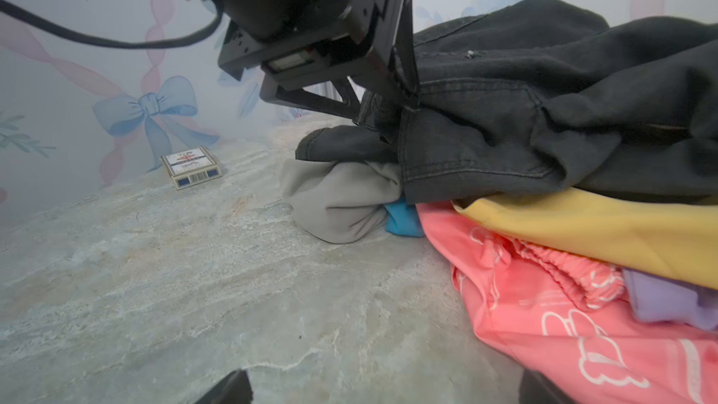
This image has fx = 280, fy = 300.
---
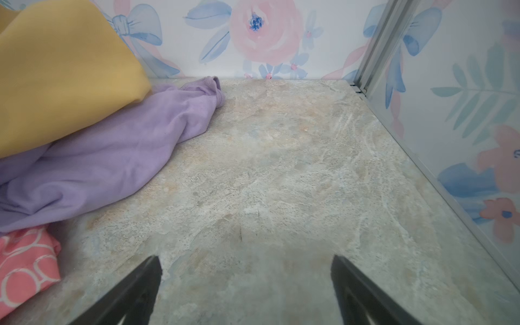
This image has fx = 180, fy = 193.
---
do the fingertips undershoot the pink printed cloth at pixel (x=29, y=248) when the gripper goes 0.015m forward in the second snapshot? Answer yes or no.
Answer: Yes.
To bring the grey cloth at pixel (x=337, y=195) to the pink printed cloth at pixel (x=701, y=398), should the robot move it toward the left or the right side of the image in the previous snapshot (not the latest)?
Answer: Right.
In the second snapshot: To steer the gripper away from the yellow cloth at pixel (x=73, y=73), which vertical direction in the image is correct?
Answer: Down.
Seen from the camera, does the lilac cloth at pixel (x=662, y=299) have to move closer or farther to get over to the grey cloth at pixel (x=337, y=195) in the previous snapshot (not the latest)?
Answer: Farther.
